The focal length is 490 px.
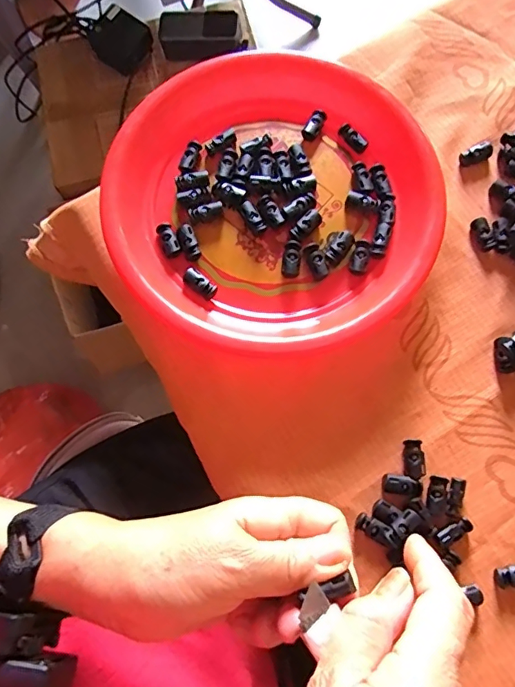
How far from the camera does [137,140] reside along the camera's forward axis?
40.0 cm

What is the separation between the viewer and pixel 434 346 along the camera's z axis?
383 mm

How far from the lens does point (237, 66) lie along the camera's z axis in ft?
1.341

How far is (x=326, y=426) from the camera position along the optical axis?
1.222 feet

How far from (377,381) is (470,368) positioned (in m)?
0.073

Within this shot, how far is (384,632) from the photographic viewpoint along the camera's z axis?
0.211 metres

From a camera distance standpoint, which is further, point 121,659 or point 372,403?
point 372,403

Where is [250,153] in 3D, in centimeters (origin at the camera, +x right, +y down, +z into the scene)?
(-0.5, -15.6, 40.1)

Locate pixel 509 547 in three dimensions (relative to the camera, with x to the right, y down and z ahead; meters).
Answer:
(0.178, 0.144, 0.346)

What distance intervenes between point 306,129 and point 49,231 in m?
0.243

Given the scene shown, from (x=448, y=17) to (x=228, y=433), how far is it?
437mm

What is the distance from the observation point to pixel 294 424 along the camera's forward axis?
1.224 ft

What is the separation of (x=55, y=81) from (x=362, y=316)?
768 millimetres

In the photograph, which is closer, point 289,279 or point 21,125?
point 289,279

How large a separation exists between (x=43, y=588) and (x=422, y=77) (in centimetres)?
48.9

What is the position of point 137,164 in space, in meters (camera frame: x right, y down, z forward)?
(-0.098, -0.145, 0.399)

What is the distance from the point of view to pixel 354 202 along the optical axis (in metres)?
0.394

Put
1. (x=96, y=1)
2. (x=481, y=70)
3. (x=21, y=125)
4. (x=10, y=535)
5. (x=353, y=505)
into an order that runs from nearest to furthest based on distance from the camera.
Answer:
(x=10, y=535), (x=353, y=505), (x=481, y=70), (x=96, y=1), (x=21, y=125)

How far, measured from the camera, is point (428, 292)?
1.287ft

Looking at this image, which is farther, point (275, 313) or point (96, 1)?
point (96, 1)

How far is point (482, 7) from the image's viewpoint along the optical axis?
467mm

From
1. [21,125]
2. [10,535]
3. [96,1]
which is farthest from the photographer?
[21,125]

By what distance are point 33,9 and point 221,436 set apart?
1.018m
